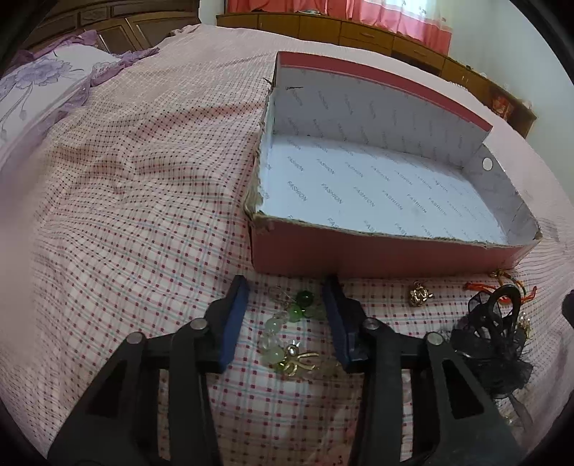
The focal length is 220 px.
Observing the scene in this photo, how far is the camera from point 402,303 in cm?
10.9

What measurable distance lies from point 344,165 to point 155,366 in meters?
0.20

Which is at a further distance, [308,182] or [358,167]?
[358,167]

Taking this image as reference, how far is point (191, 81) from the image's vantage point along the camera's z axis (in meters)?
0.33

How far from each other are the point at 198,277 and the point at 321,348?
7.1cm

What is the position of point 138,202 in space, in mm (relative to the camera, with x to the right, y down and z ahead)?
(-109, -20, 139)

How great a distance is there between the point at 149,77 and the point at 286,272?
503mm

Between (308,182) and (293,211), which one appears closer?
(293,211)

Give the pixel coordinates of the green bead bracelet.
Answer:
(287, 323)

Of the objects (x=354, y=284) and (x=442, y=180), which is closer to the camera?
(x=354, y=284)

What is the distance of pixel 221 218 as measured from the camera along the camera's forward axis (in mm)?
134

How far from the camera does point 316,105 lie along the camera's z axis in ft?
0.62

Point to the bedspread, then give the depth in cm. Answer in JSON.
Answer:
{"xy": [126, 233], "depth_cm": 11.8}

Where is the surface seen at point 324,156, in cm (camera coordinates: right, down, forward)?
(3.8, -6.8, 19.4)

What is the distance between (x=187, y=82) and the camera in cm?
32.5

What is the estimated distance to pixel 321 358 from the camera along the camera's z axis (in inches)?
3.50

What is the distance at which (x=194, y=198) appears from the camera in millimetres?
143

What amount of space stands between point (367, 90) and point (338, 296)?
0.623ft

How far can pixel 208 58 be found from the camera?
453mm

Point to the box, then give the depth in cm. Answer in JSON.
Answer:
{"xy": [377, 251], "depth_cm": 9.6}
